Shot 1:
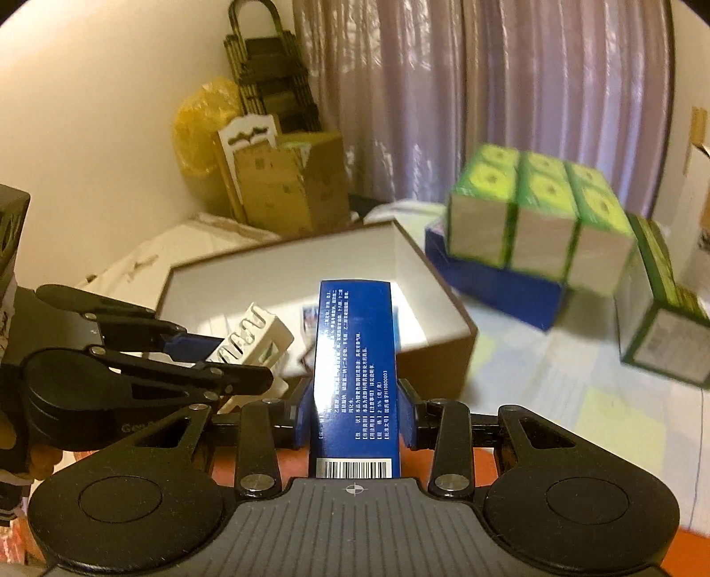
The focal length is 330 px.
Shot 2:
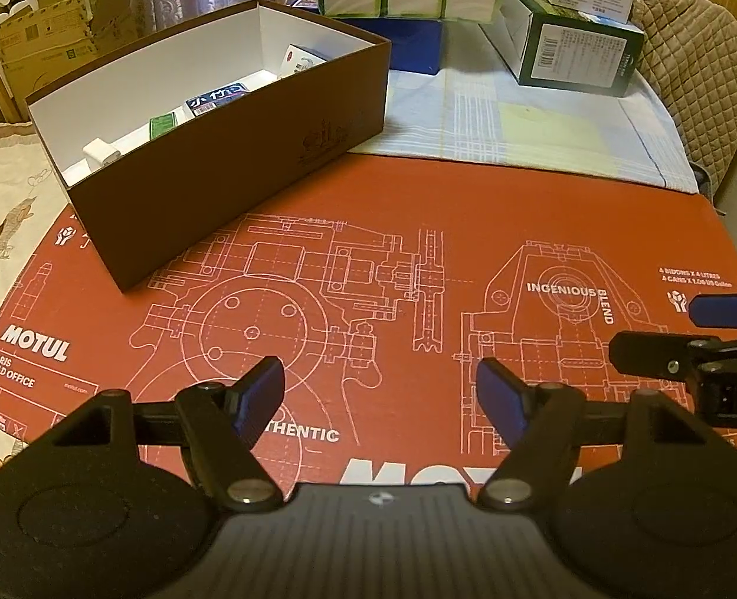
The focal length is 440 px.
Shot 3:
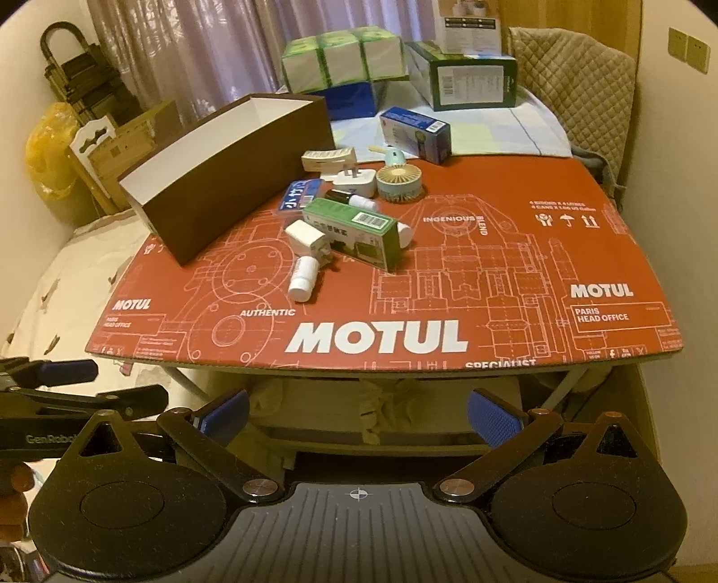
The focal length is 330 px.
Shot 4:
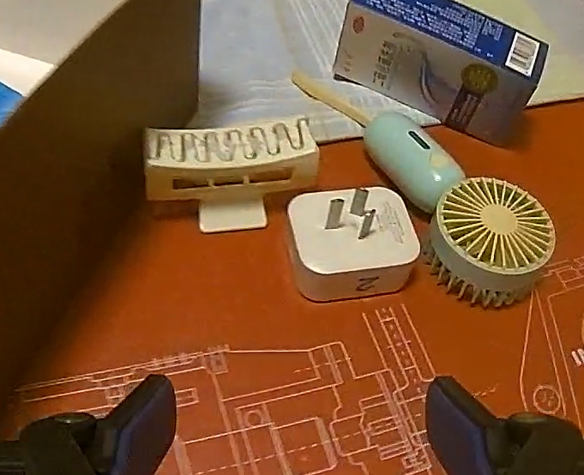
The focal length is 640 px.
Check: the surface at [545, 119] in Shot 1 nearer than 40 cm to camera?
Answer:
nope
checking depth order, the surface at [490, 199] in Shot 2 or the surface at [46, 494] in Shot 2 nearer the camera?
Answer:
It looks like the surface at [46, 494] in Shot 2 is nearer.
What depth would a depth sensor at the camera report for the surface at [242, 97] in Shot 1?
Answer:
Close to 135.6 cm.
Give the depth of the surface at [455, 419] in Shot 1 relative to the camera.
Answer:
I'd estimate 8.4 cm.
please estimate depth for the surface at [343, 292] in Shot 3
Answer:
Estimated at 36.4 cm.
